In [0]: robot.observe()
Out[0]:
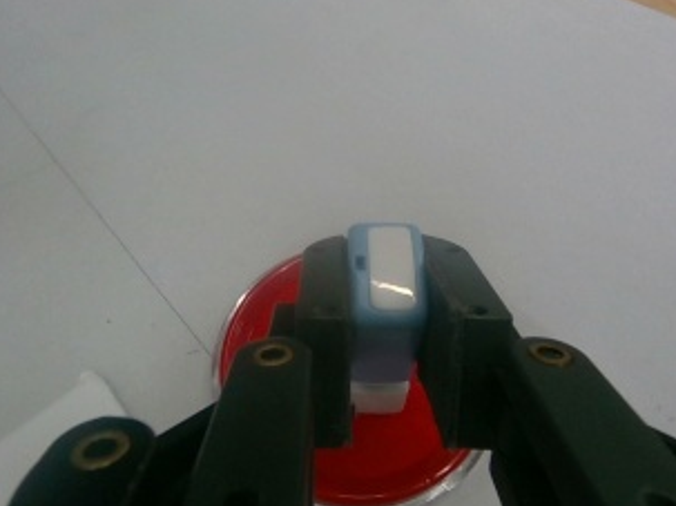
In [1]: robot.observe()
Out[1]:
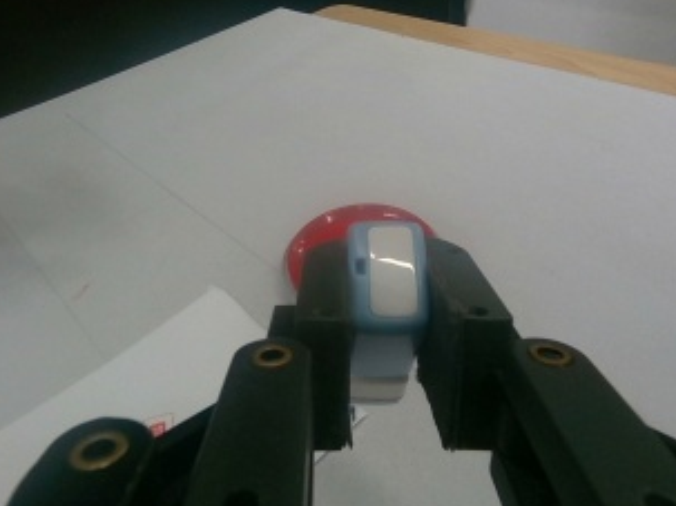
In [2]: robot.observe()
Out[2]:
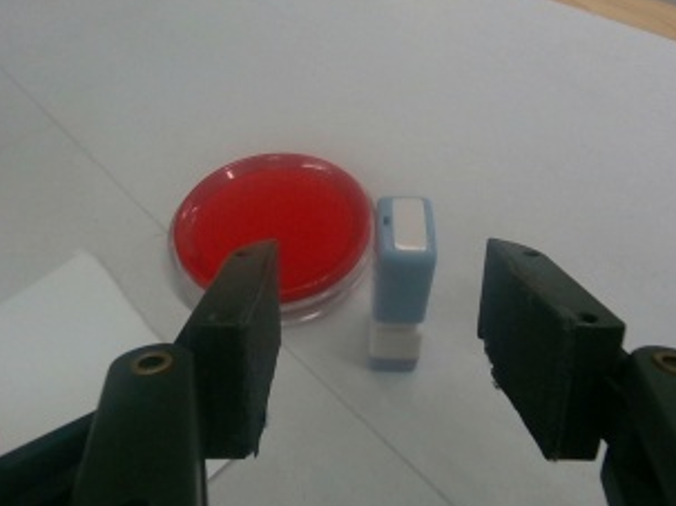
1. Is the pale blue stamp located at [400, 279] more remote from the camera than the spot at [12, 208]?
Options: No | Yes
No
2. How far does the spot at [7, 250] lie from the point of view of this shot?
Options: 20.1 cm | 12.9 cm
20.1 cm
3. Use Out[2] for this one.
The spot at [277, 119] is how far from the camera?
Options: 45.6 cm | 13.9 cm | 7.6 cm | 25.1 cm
25.1 cm
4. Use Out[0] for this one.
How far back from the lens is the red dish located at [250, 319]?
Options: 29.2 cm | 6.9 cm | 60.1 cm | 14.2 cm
14.2 cm
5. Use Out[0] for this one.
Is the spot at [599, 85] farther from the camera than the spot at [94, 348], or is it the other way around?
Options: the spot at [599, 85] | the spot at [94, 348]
the spot at [599, 85]
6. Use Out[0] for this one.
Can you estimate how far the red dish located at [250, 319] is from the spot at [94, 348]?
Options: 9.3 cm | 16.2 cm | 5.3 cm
5.3 cm
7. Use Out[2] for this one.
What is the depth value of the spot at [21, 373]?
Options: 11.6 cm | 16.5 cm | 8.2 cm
16.5 cm
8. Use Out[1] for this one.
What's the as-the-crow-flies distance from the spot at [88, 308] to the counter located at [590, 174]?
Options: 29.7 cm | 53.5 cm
29.7 cm
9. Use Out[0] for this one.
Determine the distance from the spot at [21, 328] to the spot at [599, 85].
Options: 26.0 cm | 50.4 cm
26.0 cm
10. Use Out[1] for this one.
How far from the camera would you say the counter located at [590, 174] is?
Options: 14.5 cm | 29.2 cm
29.2 cm
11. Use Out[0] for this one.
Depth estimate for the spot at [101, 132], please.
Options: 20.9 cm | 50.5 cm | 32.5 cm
20.9 cm
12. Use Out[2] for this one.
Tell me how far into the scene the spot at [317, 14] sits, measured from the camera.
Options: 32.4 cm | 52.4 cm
32.4 cm
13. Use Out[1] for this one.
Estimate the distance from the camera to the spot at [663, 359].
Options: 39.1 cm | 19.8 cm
19.8 cm
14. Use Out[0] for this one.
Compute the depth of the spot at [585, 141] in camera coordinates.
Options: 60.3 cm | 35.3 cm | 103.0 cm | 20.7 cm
20.7 cm
